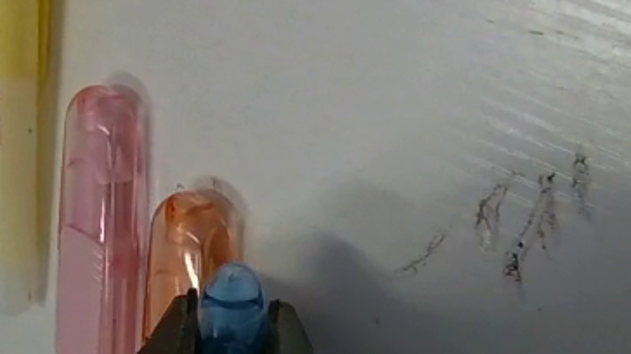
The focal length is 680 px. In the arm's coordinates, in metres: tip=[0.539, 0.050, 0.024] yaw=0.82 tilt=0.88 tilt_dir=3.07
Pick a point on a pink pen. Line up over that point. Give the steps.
Pink pen: at (101, 245)
Spot straight below the gripper: (267, 303)
Error right in the image ~ -0.046 m
Error up in the image ~ 0.008 m
Image right, in the arm's axes = (cos(yaw), sin(yaw)) = (cos(0.82), sin(0.82)) = (0.682, 0.731)
Image up, in the arm's axes = (-sin(yaw), cos(yaw)) = (-0.731, 0.682)
Move = error right * image right + error up * image up = -0.046 * (0.682, 0.731) + 0.008 * (-0.731, 0.682) = (-0.037, -0.028) m
Goal = tip + move = (0.539, 0.050) + (-0.037, -0.028) = (0.502, 0.022) m
Length of the move = sqrt((-0.037)**2 + (-0.028)**2) = 0.046 m
Lined up before the move (within 0.02 m)? 0.046 >= 0.02, so no
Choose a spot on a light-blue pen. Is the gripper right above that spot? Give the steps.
Light-blue pen: at (231, 302)
Spot straight below the gripper: (267, 303)
Error right in the image ~ 0.015 m, ignoring height (the point only appears left of the landing spot because of the viewpoint)
Error up in the image ~ 0.011 m
Image right, in the arm's axes = (cos(yaw), sin(yaw)) = (cos(0.82), sin(0.82)) = (0.682, 0.731)
Image up, in the arm's axes = (-sin(yaw), cos(yaw)) = (-0.731, 0.682)
Move = error right * image right + error up * image up = 0.015 * (0.682, 0.731) + 0.011 * (-0.731, 0.682) = (0.002, 0.018) m
Goal = tip + move = (0.539, 0.050) + (0.002, 0.018) = (0.541, 0.068) m
Length of the move = sqrt(0.002**2 + 0.018**2) = 0.018 m
Lined up (within 0.02 m)? 0.018 < 0.02, so yes
